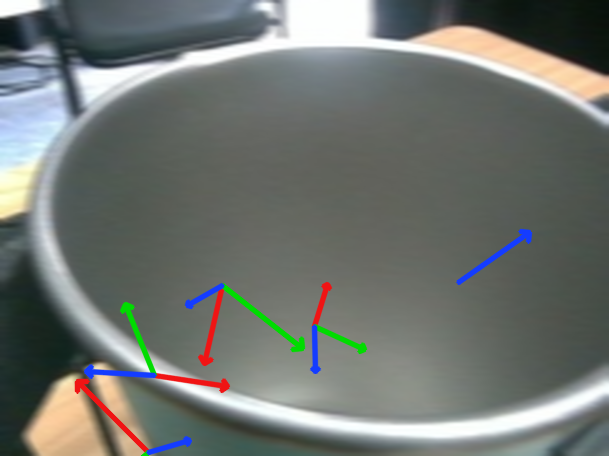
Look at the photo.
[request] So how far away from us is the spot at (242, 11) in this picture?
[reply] 102 cm.
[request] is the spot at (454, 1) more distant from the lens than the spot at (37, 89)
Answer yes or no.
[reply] No.
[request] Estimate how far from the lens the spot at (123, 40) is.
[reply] 93 cm.
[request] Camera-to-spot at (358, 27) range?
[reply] 204 cm.
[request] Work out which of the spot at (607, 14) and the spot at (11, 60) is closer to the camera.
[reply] The spot at (607, 14).
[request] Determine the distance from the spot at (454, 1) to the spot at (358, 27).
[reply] 71 cm.
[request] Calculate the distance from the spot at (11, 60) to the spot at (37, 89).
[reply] 23 cm.
